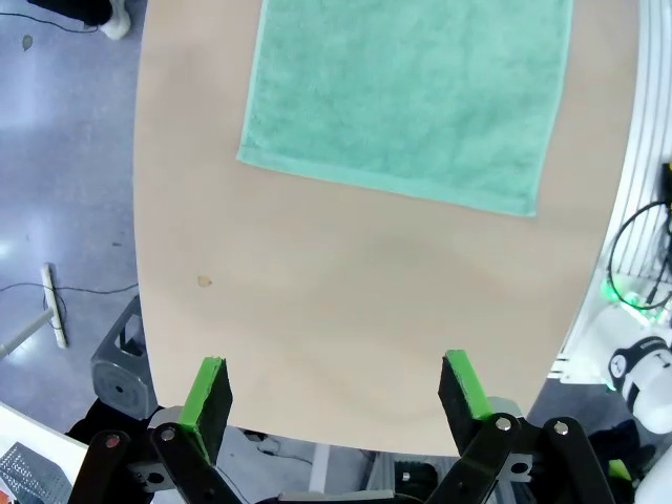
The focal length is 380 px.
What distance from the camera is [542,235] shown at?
40.9 centimetres

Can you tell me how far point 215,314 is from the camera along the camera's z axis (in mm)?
485

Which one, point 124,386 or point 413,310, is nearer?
point 413,310

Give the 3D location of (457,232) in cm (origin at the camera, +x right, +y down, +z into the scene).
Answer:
(13.9, -3.0, 41.7)

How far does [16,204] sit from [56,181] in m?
0.371

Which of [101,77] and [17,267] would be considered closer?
[101,77]

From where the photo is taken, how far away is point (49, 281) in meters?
1.562

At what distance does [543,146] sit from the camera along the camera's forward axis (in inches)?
14.60

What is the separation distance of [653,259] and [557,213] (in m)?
0.371

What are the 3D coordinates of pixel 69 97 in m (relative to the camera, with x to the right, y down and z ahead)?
(-1.127, -0.690, 1.234)

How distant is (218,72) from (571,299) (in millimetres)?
515

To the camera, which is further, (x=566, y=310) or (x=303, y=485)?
(x=303, y=485)

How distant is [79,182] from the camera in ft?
4.524

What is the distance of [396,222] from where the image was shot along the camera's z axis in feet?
1.375

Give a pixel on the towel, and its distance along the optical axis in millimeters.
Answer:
(410, 95), 367 millimeters

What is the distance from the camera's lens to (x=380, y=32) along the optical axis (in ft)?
1.128

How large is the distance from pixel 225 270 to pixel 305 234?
0.113 meters

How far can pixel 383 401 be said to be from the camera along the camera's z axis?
0.517 meters
